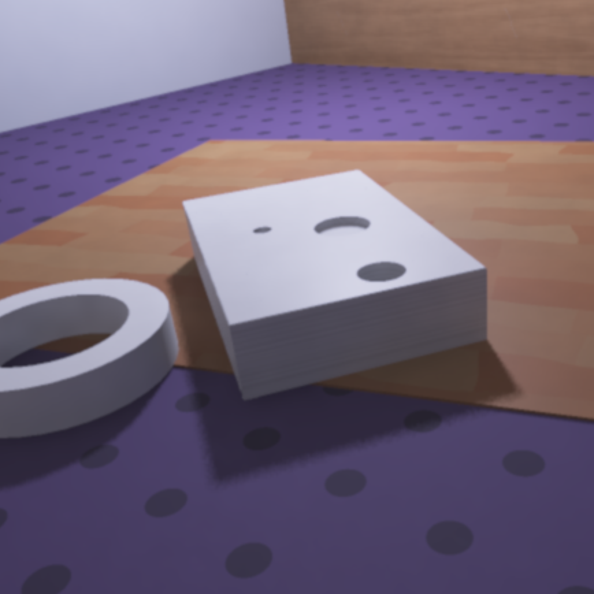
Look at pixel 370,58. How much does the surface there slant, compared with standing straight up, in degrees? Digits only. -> 0
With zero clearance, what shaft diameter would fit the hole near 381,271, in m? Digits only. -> 0.024
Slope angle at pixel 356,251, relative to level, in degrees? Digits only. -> 0
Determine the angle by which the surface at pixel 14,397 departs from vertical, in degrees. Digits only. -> 1
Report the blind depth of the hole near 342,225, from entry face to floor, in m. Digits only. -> 0.005
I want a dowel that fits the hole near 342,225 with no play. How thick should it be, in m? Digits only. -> 0.032
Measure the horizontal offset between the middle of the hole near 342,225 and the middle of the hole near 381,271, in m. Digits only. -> 0.071
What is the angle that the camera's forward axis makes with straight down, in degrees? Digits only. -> 65
